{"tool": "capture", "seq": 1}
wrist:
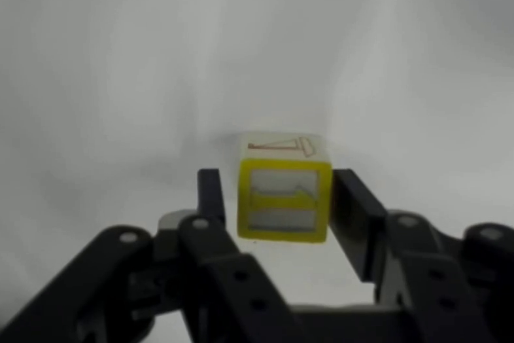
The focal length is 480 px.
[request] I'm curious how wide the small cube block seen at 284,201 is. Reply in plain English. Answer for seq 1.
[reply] From the image, the width of the small cube block seen at 284,201 is estimated at 31 mm.
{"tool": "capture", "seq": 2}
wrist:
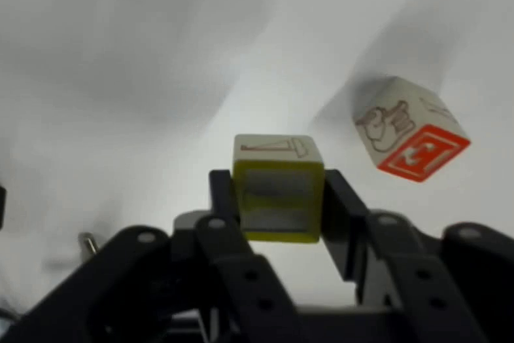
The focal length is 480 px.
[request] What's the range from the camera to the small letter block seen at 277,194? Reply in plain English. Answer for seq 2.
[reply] In camera coordinates, the small letter block seen at 277,194 has a depth of 160 mm.
